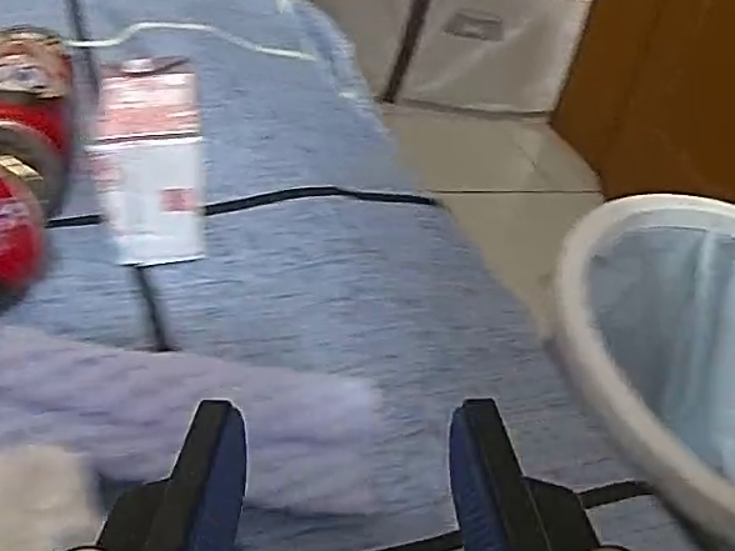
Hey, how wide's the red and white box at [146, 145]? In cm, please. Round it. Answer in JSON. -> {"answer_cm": 4}
